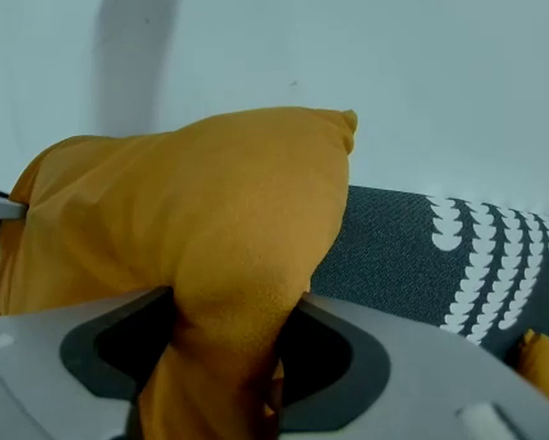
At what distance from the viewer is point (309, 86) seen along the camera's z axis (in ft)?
0.68

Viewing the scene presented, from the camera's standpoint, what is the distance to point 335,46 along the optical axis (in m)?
0.17

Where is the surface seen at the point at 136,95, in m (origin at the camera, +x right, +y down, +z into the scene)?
(-0.234, -0.219, 0.238)

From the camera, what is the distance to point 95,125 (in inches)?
11.10

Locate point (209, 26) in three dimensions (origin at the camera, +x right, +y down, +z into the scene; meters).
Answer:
(-0.072, -0.261, 0.174)

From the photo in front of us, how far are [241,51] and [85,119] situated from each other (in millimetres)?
419

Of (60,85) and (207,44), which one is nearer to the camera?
(207,44)

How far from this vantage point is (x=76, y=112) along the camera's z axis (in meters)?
0.27

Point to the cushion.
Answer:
[225,362]

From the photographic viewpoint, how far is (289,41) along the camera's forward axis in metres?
0.18

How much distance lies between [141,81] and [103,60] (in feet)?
0.43

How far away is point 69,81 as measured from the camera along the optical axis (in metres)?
0.23

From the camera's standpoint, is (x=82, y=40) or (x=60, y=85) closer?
(x=82, y=40)

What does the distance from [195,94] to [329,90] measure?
7.28 inches

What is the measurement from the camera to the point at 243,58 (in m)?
0.20

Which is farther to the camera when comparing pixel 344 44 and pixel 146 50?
pixel 146 50

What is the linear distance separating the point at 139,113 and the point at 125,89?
61mm

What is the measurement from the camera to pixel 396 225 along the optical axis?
0.729 feet
